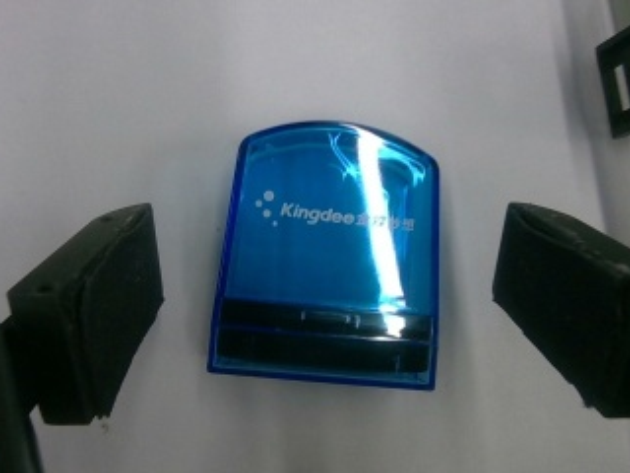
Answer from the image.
[request] From where the camera stands, is the spot at (298,93) or the spot at (233,359) closer? Use a full sentence.
[reply] Depth-wise, of the spot at (298,93) and the spot at (233,359), the nearer is the spot at (233,359).
[request] Say how far the spot at (298,93) is from the spot at (233,359). Use a full sentence.
[reply] The spot at (298,93) and the spot at (233,359) sit about 7 cm from each other.
[request] The spot at (349,67) closer than 20 cm to the lens?
[reply] yes
[request] Based on this photo, what's the distance between the spot at (300,383) and the spot at (91,119)? Reply in plain English.
[reply] Straight-line distance, the spot at (300,383) to the spot at (91,119): 9 cm.
